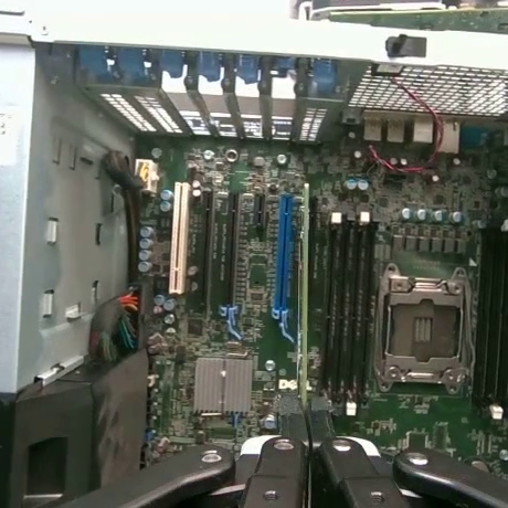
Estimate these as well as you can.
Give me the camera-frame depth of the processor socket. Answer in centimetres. 35.1 cm
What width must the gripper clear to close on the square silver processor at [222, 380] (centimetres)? 4.4 cm
